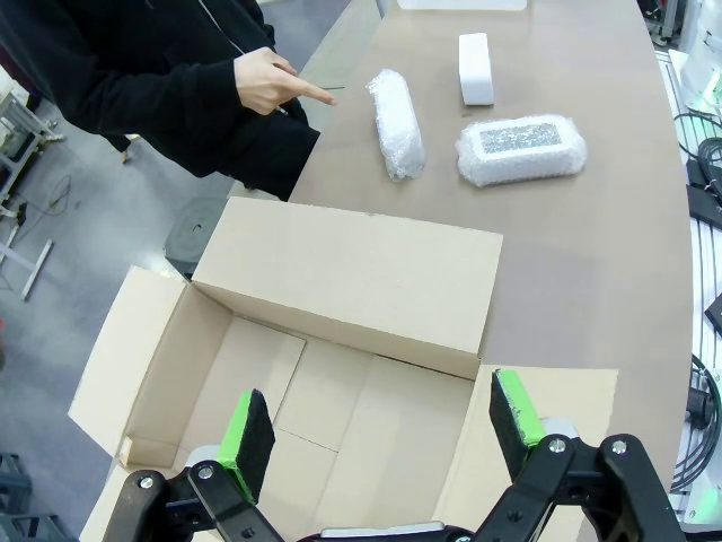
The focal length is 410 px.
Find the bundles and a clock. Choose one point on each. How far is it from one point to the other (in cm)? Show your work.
Bundles: pixel (396, 122), depth ≈ 52.4 cm
Clock: pixel (476, 67), depth ≈ 54.6 cm
Gap across the image ≈ 16.7 cm
Depth gap = 54.6 − 52.4 = 2.2 cm
Total distance = √(gap across the image² + depth gap²) = √(16.7² + 2.2²) = 16.8 cm
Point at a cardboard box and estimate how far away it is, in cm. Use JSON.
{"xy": [350, 282], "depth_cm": 40.4}
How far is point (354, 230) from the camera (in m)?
0.427
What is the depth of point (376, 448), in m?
0.425
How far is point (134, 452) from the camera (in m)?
0.422
